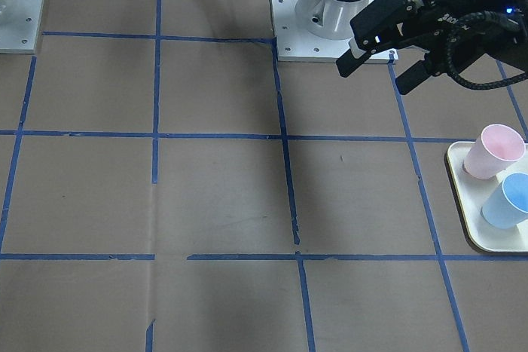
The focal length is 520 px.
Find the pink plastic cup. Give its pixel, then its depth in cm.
(499, 145), 93.6 cm
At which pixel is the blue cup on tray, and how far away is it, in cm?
(519, 197), 89.6 cm
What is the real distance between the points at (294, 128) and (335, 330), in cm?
37.7
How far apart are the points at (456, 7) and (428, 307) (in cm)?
53.5
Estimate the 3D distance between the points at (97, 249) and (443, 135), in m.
0.68
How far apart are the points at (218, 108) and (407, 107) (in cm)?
37.6
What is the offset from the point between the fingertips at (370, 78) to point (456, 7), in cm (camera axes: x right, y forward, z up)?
3.7, -11.3, 4.0
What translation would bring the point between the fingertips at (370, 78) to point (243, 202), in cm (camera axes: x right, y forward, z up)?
-10.7, 33.7, -14.9
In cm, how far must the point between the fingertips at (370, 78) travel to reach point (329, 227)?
38.4
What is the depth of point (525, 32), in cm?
39.9
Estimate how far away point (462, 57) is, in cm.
54.3
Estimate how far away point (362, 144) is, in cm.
98.4
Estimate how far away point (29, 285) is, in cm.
82.5
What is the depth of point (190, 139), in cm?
96.3
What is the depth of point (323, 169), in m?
0.95
